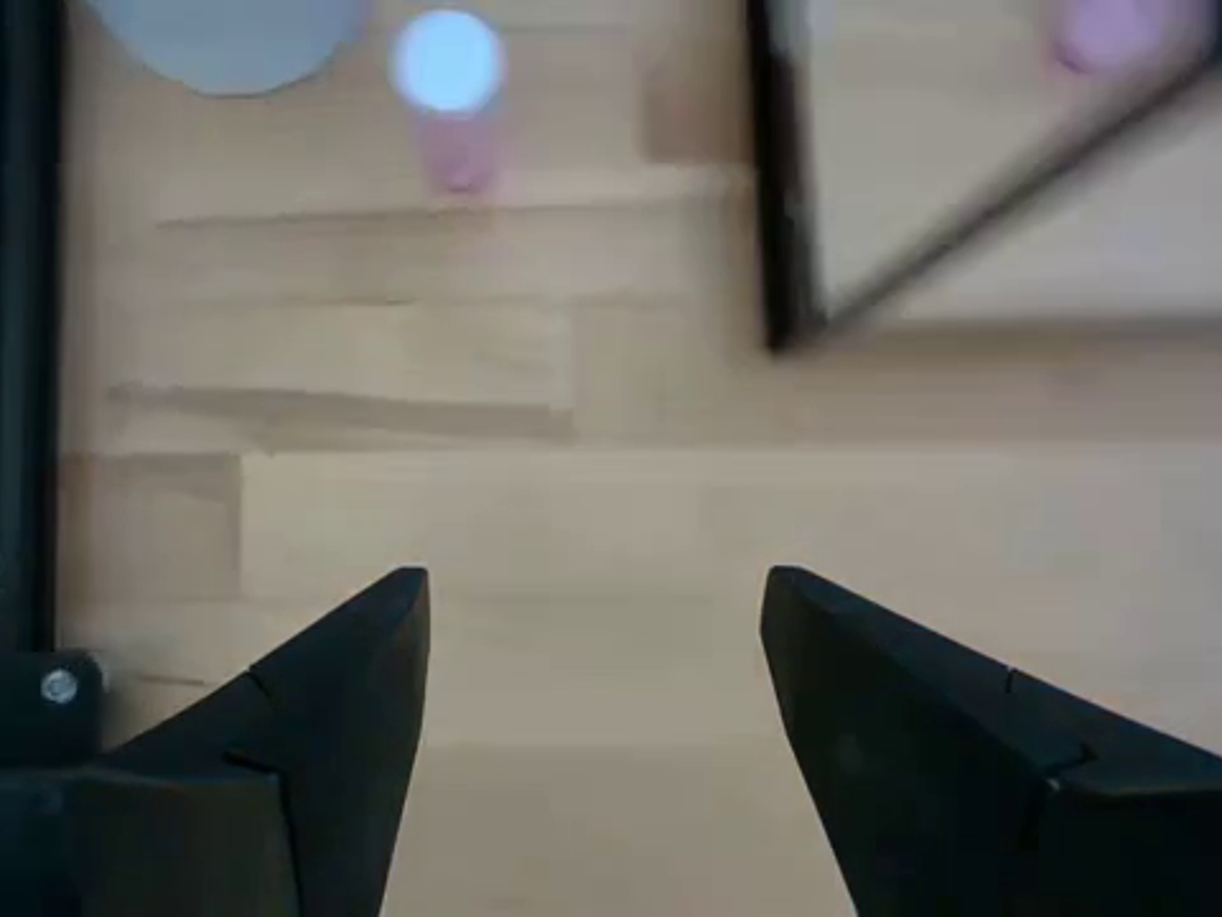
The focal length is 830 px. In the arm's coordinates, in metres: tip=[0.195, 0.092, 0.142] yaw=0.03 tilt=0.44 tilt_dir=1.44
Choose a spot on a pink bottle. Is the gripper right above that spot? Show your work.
Pink bottle: pixel (449, 49)
Spot straight below the gripper: (514, 566)
Gap right in the image ≈ -0.021 m
Gap up in the image ≈ 0.135 m
Image right, in the arm's axes = (cos(yaw), sin(yaw)) = (cos(0.03), sin(0.03)) = (1.000, 0.030)
Image up, in the arm's axes = (-sin(yaw), cos(yaw)) = (-0.030, 1.000)
Move = gap right · image right + gap up · image up = -0.021 · (1.000, 0.030) + 0.135 · (-0.030, 1.000) = (-0.025, 0.134) m
Target = tip + move = (0.195, 0.092) + (-0.025, 0.134) = (0.170, 0.226) m
Distance to move = √((-0.025)² + 0.134²) = 0.136 m
Lined up (within 0.02 m)? 0.136 ≥ 0.02, so no
